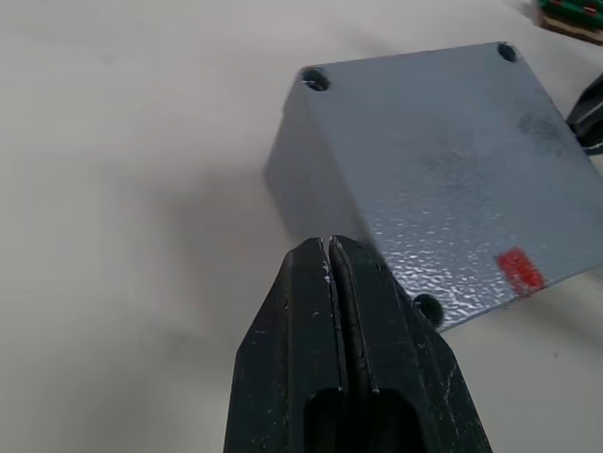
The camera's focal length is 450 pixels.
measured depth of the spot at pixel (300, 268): 8.5 cm
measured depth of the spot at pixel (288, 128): 13.4 cm
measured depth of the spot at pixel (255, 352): 6.5 cm
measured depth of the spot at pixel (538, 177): 13.0 cm
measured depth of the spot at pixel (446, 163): 12.1 cm
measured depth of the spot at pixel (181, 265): 14.2 cm
